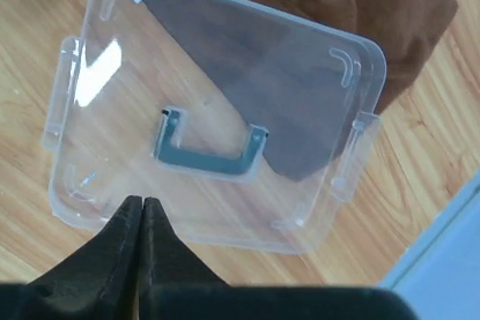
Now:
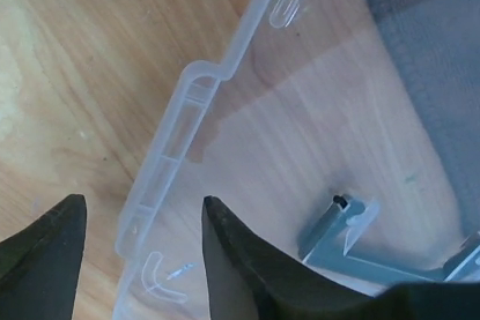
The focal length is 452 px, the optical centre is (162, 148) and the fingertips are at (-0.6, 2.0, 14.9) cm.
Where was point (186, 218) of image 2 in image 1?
[83, 138]
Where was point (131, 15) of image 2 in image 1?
[34, 26]
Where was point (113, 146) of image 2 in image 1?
[34, 97]
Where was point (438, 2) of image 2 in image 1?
[179, 1]
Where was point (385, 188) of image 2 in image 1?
[194, 109]
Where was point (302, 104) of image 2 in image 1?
[130, 62]
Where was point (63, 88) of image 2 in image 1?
[2, 65]
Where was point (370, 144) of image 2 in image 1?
[175, 82]
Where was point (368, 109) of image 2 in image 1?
[167, 63]
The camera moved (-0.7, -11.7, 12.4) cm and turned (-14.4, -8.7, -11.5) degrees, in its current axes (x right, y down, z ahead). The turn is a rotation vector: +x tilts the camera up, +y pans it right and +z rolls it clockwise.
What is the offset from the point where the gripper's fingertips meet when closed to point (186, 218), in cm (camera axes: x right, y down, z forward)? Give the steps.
Same point in image 1: (83, 138)
Lens distortion: small
With the camera's turn undone = (83, 138) rotated by (14.4, 8.7, 11.5) degrees = (166, 13)
Shift in y = 13 − 218 = -205 px
Pixels from centre = 13 − 148 = -135 px
Depth = (focal length × move down − pixels from centre × move ahead) / shift = (452 × (-11.7) − (-135) × 12.4) / (-205) = (-5288.4 − (-1674)) / (-205) = -3614.4 / (-205) = 17.6 cm
Right of the camera = (x − centre x) × depth / focal length = (186 − 162) × 17.6 / 452 = 0.9 cm
Down from the camera = (y − centre y) × depth / focal length = (218 − 148) × 17.6 / 452 = 2.7 cm
From the fingertips = (right, down, depth) − fingertips = (0.9, 2.7, 17.6) − (-0.6, 2.0, 14.9) = (1.5, 0.7, 2.7) cm
Between the fingers? no
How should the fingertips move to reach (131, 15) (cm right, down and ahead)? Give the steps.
Same point in image 1: (34, 26)
Lens distortion: small
With the camera's turn undone = (34, 26) rotated by (14.4, 8.7, 11.5) degrees = (136, -121)
Shift in y = -121 − 15 = -136 px
Pixels from centre = -121 − 148 = -269 px
Depth = (focal length × move down − pixels from centre × move ahead) / shift = (452 × (-11.7) − (-269) × 12.4) / (-136) = (-5288.4 − (-3335.6)) / (-136) = -1952.8 / (-136) = 14.4 cm
Right of the camera = (x − centre x) × depth / focal length = (131 − 162) × 14.4 / 452 = -1.0 cm
Down from the camera = (y − centre y) × depth / focal length = (15 − 148) × 14.4 / 452 = -4.2 cm
From the fingertips = (right, down, depth) − fingertips = (-1.0, -4.2, 14.4) − (-0.6, 2.0, 14.9) = (-0.4, -6.2, -0.5) cm
Between the fingers? no
